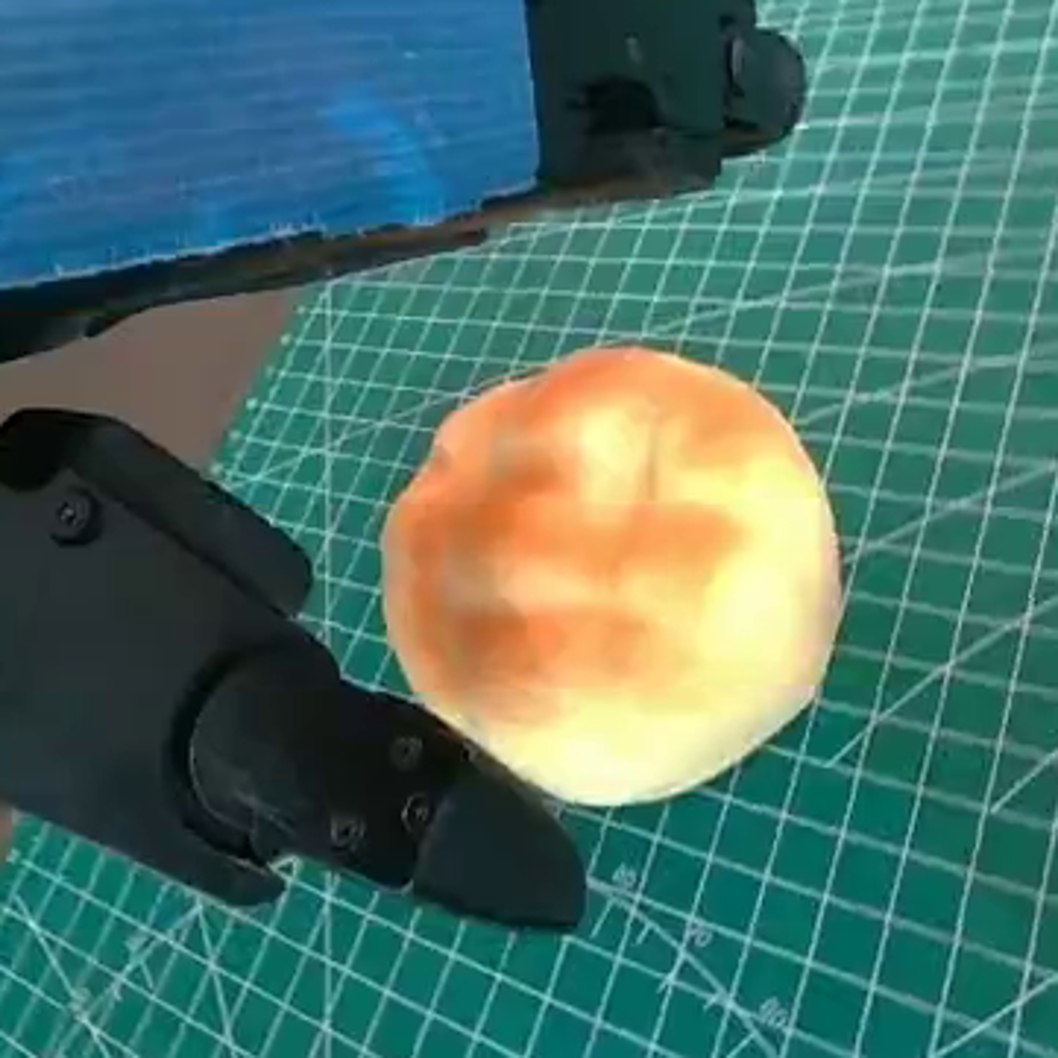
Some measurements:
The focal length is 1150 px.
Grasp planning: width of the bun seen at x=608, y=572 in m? The bun seen at x=608, y=572: about 0.072 m.
